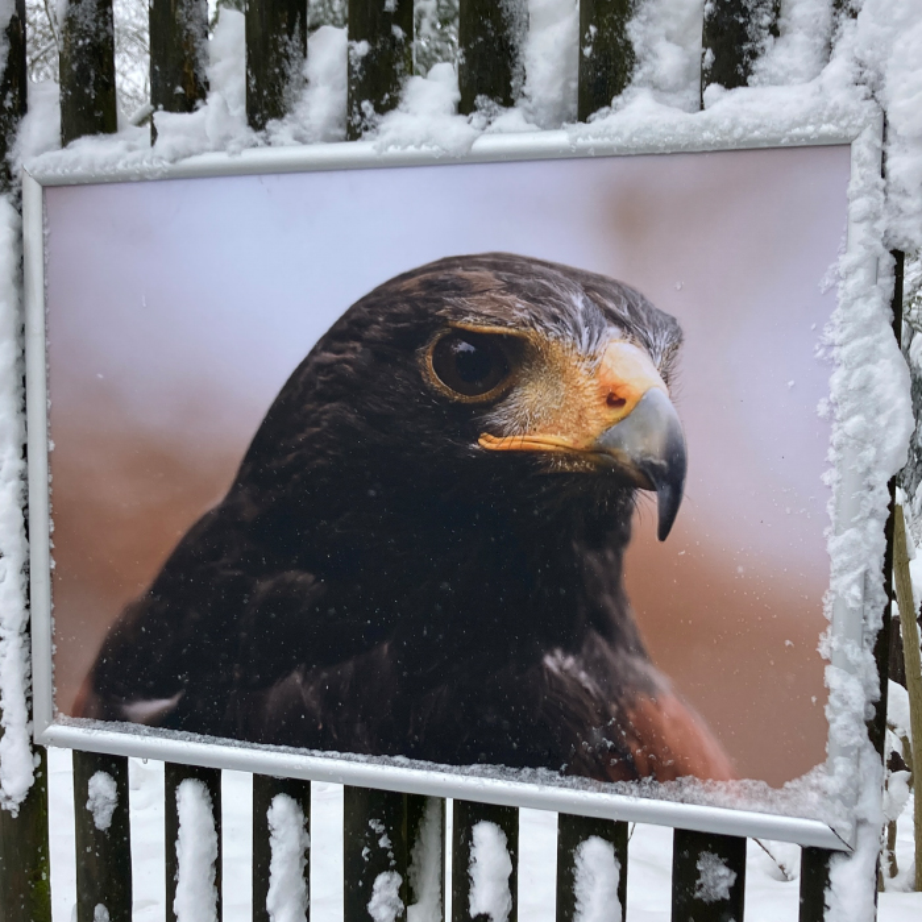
Please report the distance between the lens and the printed photograph. Round it.
The depth is 100 cm.
how far away is the white metal frame from the camera in this shot
Round it.
Depth: 105 cm.
Say the depth of pixel (825, 369). Round it.
About 91 cm from the camera.
Estimate the real-world distance between pixel (299, 215) and the white metal frame at (332, 761). Round it.
Straight line: 57 cm.
what's the real distance the printed photograph at (455, 462) to pixel (788, 152)
Round it.
They're about 43 cm apart.
What depth would a depth sensor at the camera report for pixel (788, 152)? Round it.
Approximately 91 cm.
what is distance of pixel (501, 412) to the camera
Round it.
It's about 98 cm away.
